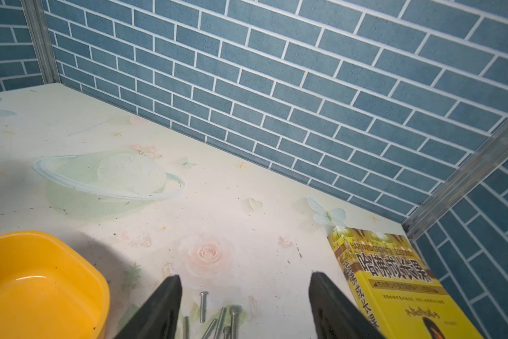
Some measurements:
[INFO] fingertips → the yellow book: 14.8 in
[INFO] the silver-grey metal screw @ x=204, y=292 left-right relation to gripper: left
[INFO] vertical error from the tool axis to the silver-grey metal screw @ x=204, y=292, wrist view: down by 7.5 in
